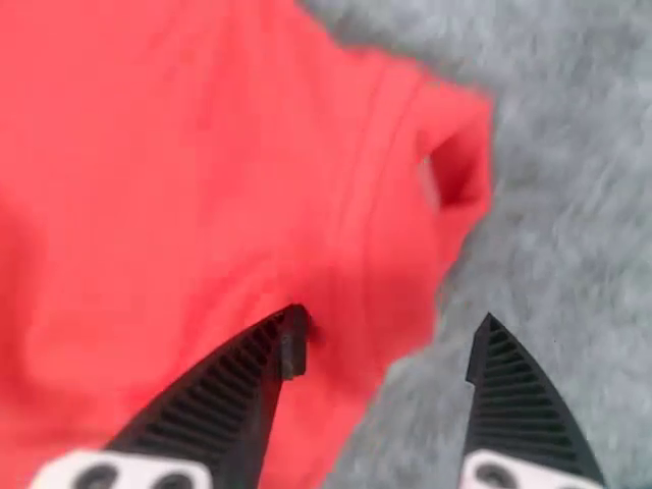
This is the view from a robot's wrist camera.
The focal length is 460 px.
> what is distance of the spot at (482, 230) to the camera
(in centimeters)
15.2cm
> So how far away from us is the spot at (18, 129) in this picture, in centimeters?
12.8cm
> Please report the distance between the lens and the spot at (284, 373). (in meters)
0.121m
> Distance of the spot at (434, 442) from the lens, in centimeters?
17.2cm
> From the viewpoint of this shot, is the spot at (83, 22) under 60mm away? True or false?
false
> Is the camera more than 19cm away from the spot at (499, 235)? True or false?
false
